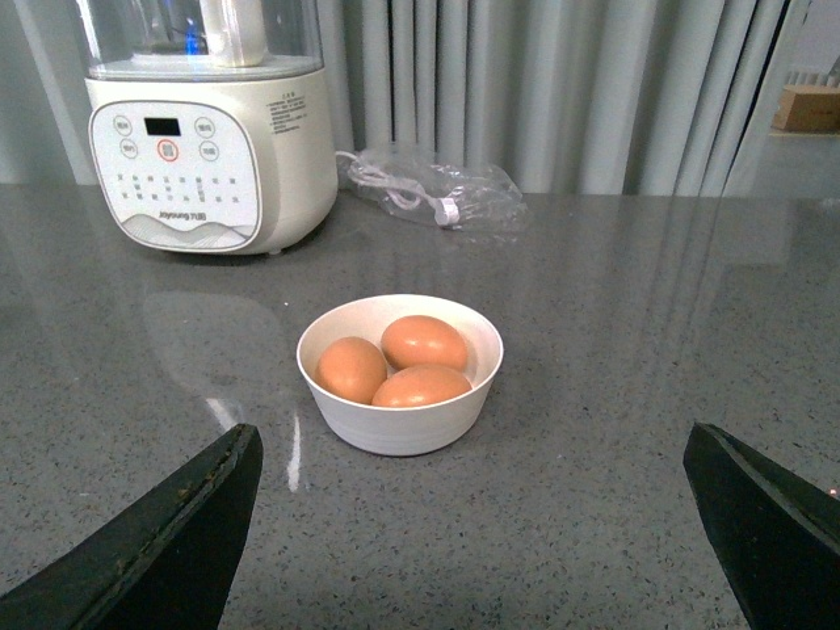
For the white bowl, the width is 10.9 cm.
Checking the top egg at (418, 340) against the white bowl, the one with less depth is the white bowl.
